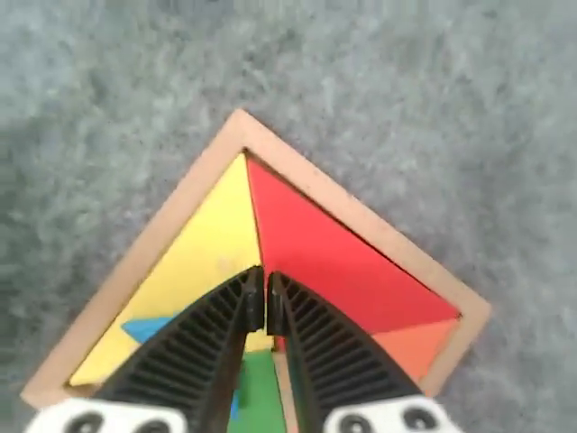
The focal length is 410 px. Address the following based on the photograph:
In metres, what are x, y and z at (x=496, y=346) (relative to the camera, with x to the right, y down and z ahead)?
(0.089, 0.057, 0.173)

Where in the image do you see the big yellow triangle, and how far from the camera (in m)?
(203,249), 0.150 m

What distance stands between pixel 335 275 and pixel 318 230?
0.02 meters

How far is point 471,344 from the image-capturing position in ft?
0.56

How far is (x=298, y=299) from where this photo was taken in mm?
118

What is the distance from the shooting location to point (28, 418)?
0.15m

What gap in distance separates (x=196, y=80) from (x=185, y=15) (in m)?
0.03

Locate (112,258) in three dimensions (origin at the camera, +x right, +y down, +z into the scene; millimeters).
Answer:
(-64, 17, 154)

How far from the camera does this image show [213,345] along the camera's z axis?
3.87 inches

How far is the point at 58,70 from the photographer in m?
0.15

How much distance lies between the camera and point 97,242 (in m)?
0.15

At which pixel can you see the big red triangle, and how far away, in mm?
(334, 262), 155 mm

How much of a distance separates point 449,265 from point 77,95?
0.525ft

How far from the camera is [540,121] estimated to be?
17.5 centimetres

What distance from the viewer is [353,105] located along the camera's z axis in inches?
6.48

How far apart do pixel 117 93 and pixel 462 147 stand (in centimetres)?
13.8
